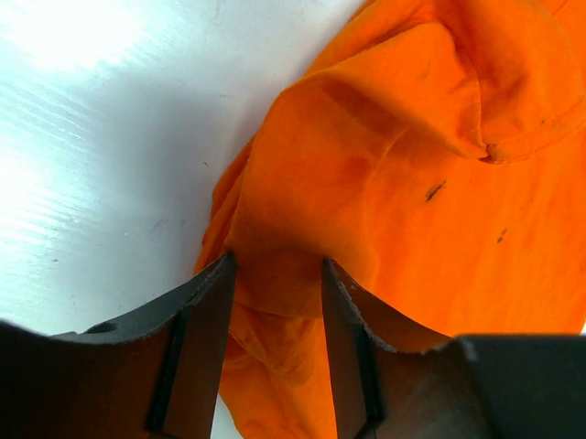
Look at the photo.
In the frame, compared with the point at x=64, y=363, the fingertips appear higher.
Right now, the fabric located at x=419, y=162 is 3.8 in from the gripper tips.
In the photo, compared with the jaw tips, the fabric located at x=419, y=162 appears higher.
